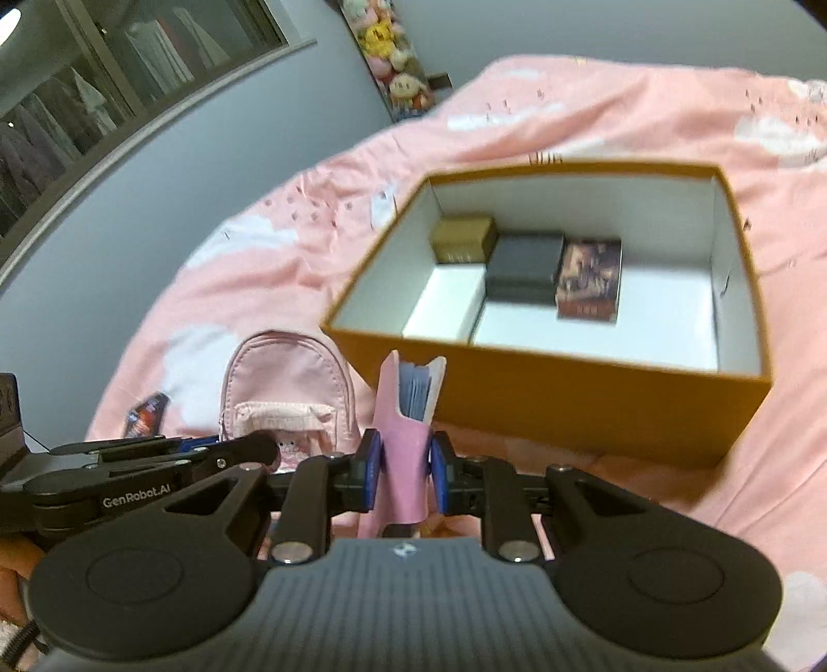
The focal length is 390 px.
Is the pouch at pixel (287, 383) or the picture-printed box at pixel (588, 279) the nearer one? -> pouch
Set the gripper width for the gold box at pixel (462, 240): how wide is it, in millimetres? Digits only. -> 69
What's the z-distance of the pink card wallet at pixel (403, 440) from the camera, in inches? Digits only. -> 5.3
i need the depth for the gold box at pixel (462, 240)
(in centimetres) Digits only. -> 37.5
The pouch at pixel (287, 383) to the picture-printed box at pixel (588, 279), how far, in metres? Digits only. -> 0.272
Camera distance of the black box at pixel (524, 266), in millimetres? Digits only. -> 353
